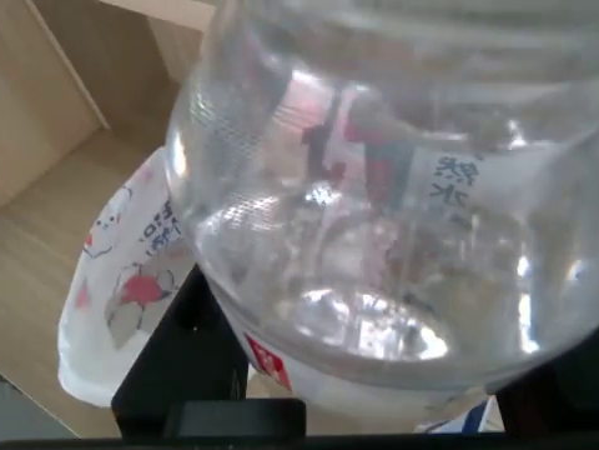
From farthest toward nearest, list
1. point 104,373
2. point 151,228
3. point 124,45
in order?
1. point 124,45
2. point 151,228
3. point 104,373

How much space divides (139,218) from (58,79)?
0.305 m

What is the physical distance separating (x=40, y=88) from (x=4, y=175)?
137 mm

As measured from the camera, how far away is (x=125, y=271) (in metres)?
0.467

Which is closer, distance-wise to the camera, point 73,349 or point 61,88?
point 73,349

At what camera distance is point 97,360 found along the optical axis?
36.1 cm

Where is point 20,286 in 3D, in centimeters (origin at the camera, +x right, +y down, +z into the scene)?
(-34.5, 7.6, 51.8)

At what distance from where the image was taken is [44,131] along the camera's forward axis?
0.626 metres

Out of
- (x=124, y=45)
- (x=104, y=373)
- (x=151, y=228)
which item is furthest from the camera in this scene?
(x=124, y=45)

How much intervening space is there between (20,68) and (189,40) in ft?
0.752

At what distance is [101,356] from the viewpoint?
0.369 metres

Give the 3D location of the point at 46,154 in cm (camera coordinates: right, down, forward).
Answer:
(-38.9, -10.9, 64.3)

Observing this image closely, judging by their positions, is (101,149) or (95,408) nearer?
(95,408)

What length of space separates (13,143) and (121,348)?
38.6cm

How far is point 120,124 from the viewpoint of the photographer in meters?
0.684

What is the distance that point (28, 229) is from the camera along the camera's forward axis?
1.865 ft

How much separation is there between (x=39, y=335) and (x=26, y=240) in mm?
147

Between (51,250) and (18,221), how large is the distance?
81 mm

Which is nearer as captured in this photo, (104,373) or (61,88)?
(104,373)

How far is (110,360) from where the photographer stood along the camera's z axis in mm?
369

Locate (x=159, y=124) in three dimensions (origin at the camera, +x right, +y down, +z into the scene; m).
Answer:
(-0.229, -0.165, 0.677)

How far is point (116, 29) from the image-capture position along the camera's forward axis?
637mm

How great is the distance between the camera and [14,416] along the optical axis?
1089mm
